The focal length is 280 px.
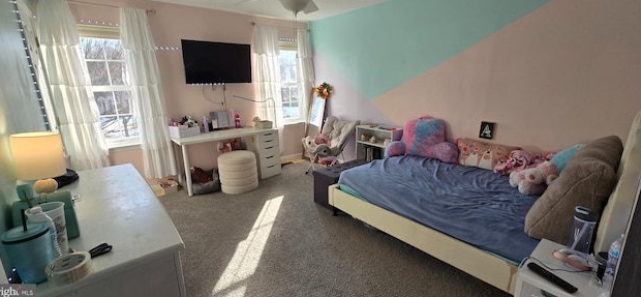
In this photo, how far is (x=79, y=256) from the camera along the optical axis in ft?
3.23

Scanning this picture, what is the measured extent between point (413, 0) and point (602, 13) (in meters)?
1.72

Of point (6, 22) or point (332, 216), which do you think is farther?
point (332, 216)

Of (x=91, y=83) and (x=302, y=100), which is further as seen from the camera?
(x=302, y=100)

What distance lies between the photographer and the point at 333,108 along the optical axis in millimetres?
4659

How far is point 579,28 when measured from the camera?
2265mm

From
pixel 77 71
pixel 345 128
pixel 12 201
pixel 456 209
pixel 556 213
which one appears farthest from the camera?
pixel 345 128

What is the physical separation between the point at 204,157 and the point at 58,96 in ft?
5.53

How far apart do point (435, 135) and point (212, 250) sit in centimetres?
263

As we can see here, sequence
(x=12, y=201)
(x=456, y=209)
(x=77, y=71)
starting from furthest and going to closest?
(x=77, y=71) > (x=456, y=209) > (x=12, y=201)

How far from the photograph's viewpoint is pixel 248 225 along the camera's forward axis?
108 inches

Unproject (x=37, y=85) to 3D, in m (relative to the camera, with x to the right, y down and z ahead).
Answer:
(-2.10, -0.47, 2.03)

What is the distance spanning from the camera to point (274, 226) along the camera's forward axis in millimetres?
2715

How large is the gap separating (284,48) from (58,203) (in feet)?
12.9

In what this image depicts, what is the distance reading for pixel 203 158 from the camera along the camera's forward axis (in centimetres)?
397

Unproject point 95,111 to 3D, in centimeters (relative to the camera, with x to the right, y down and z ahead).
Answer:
(-248, -41, 303)

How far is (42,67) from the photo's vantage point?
8.37 feet

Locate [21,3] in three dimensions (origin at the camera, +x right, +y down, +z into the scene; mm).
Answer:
(-2303, -1115, 2097)

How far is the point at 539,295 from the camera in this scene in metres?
1.26

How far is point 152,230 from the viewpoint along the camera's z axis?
1.24 m

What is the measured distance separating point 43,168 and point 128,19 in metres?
2.50

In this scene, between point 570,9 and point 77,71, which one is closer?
point 570,9

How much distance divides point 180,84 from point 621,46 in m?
4.40
